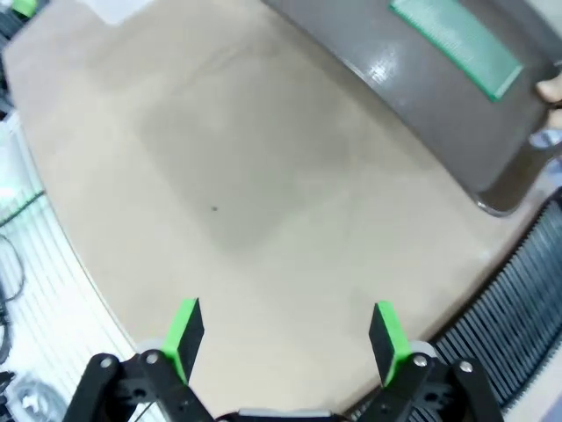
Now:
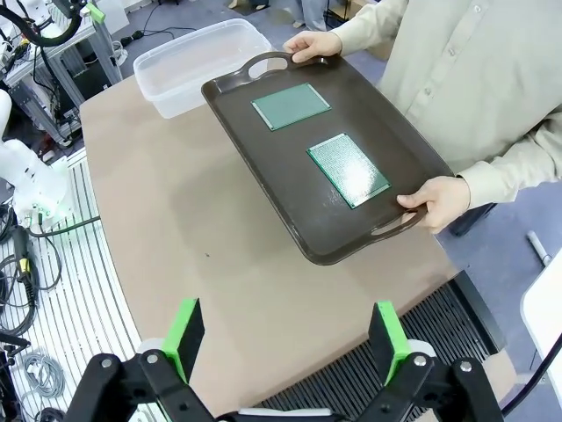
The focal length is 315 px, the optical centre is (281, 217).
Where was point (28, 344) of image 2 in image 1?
[12, 375]
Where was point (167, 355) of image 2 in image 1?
on the gripper
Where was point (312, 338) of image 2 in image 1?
[402, 309]
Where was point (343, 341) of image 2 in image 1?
[444, 303]
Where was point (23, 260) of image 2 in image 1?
out of view
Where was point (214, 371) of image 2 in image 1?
[266, 386]
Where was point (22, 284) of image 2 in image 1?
out of view
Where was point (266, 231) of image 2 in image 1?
[303, 152]
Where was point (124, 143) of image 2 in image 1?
[61, 73]
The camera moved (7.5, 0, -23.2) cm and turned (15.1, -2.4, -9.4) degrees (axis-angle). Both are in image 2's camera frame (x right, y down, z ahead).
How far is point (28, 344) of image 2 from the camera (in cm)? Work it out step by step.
In image 1: (12, 375)
Lens distortion: too large to triangulate
Depth by eye ~ 57.6 cm
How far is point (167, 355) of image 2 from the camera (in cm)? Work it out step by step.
In image 1: it moves with the camera, so can't triangulate
Depth by eye ~ 10.4 cm
